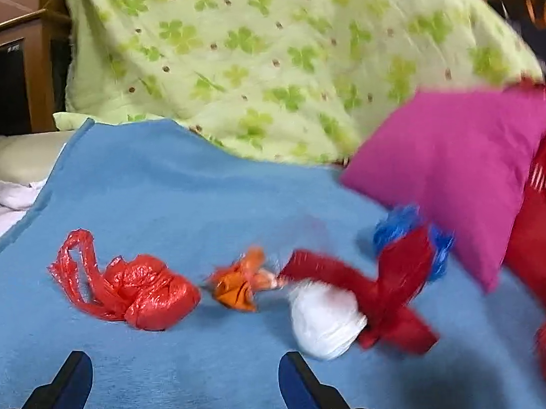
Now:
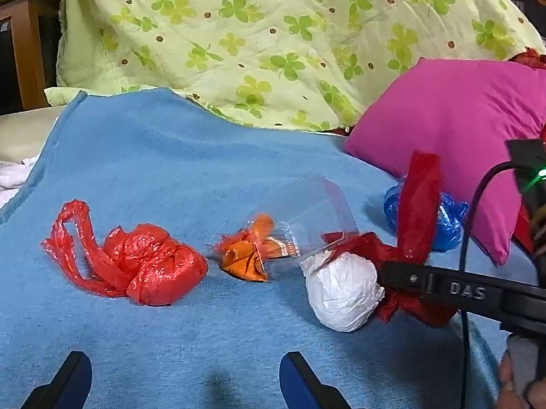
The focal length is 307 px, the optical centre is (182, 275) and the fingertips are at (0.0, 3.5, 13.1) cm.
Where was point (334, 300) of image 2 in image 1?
[317, 328]
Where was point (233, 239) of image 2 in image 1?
[225, 270]
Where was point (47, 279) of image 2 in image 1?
[51, 301]
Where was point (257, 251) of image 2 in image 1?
[247, 282]
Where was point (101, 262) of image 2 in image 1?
[102, 288]
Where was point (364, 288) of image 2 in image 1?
[346, 316]
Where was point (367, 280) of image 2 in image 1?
[350, 309]
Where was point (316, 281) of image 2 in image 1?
[301, 310]
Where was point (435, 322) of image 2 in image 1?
[415, 350]
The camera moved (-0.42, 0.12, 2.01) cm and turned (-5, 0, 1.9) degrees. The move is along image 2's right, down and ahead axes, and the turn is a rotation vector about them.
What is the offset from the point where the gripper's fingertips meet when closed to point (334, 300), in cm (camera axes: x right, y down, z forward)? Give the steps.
Match in image 1: (317, 328)
Lens distortion: too large to triangulate
Depth by eye ≈ 19.1 cm
Right of the camera ≈ 10.4 cm
Down from the camera ≈ 1.6 cm
From the fingertips = (right, down, depth) - fingertips = (10.4, 1.6, 19.1) - (0.0, 3.5, 13.1) = (10.4, -1.9, 6.0) cm
If I closed now, would that point be between the fingertips? no
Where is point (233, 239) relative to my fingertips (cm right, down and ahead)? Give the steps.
Match in image 1: (225, 270)
Lens distortion: small
With the camera's turn undone = (225, 270) rotated by (5, 0, -1.9) degrees = (225, 242)
Parallax in x = 225 - 233 = -8 px, too small to triangulate
Depth by eye ≈ 26.0 cm
Right of the camera ≈ 4.3 cm
Down from the camera ≈ -3.2 cm
From the fingertips = (right, down, depth) - fingertips = (4.3, -3.2, 26.0) - (0.0, 3.5, 13.1) = (4.3, -6.7, 12.9) cm
If I closed now, would that point be between the fingertips? no
